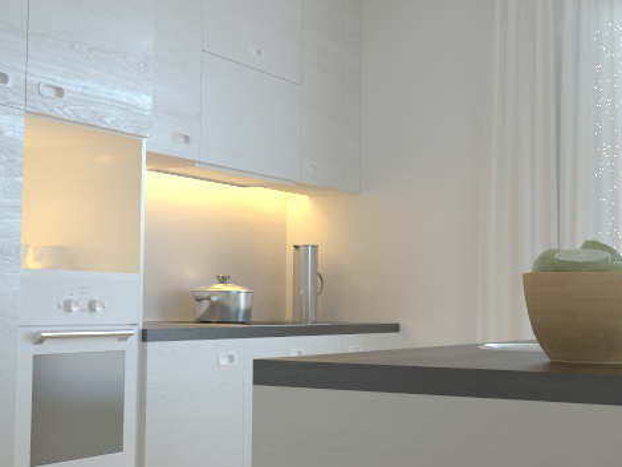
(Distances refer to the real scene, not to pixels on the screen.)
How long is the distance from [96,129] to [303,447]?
1.90 meters

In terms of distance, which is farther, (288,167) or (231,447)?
(288,167)

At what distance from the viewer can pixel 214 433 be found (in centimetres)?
398

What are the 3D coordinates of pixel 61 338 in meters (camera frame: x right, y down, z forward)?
(-0.71, 0.30, 3.30)

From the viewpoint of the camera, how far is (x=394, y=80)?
18.0 ft

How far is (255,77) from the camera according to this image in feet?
15.3

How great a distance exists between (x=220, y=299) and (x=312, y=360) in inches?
115

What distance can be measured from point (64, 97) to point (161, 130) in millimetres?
806

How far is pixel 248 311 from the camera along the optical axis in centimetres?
480

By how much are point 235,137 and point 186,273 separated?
704mm

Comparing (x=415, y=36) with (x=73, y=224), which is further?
(x=415, y=36)

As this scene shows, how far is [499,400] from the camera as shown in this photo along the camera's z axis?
1646 mm

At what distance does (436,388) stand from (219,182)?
3319mm

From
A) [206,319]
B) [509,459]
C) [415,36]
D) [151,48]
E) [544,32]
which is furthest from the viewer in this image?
[415,36]

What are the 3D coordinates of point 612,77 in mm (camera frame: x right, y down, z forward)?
(1248, -650, 4960)

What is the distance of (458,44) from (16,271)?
112 inches

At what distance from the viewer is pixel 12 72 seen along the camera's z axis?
10.2ft

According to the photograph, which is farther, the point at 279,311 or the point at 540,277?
the point at 279,311

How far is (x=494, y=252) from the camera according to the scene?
5.17 m

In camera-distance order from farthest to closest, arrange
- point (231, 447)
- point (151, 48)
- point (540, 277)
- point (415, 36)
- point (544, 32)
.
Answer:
point (415, 36), point (544, 32), point (231, 447), point (151, 48), point (540, 277)

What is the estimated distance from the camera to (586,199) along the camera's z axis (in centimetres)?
497

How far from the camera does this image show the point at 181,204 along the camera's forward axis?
489 centimetres

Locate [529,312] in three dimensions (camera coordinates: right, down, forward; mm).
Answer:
(350, 126, 1916)
